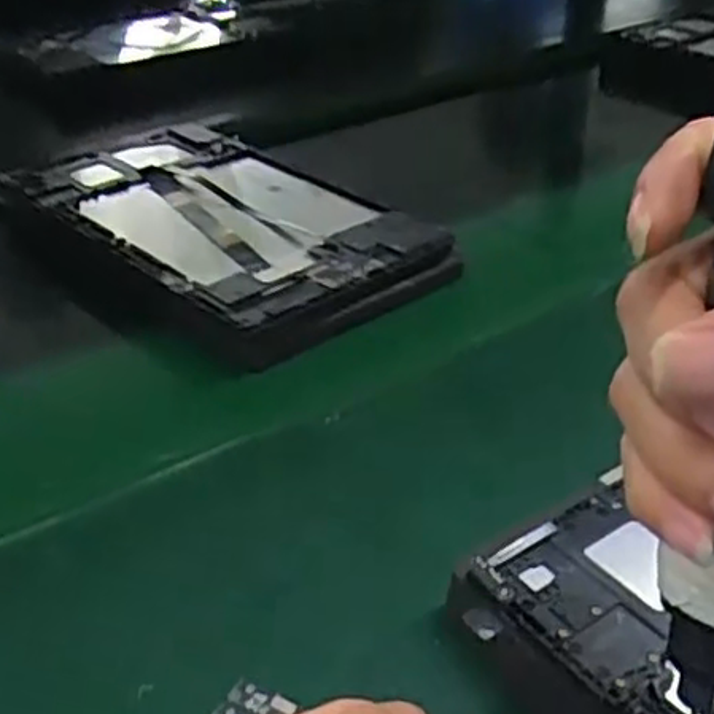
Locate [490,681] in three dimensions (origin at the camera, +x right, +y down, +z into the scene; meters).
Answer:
(0.040, 0.098, 0.290)

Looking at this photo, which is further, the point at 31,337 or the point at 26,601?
the point at 31,337

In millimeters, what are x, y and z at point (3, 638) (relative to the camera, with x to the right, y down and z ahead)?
(-118, 94, 317)

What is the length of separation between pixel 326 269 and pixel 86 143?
359 millimetres

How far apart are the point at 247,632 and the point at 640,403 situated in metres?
0.17

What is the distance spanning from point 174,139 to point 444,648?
1.377 ft

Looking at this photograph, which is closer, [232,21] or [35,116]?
[35,116]

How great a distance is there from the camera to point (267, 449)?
0.40 m

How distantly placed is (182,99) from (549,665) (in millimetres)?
591

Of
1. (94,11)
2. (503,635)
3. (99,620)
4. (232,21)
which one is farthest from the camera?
(94,11)

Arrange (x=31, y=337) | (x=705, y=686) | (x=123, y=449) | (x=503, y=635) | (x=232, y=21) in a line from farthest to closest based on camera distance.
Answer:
1. (x=232, y=21)
2. (x=31, y=337)
3. (x=123, y=449)
4. (x=503, y=635)
5. (x=705, y=686)

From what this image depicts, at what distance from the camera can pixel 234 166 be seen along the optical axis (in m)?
0.58

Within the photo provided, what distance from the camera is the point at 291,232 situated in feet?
1.70

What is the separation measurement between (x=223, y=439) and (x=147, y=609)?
3.51 inches

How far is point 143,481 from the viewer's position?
0.38 m

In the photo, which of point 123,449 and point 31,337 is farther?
point 31,337

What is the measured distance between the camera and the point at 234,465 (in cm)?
39.7

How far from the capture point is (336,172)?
0.72 m

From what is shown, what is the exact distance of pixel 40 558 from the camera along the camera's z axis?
347 mm

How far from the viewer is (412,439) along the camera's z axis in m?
0.42

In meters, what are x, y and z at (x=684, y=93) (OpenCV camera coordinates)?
(0.262, -0.212, 0.772)

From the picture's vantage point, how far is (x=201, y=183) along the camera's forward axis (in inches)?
22.25
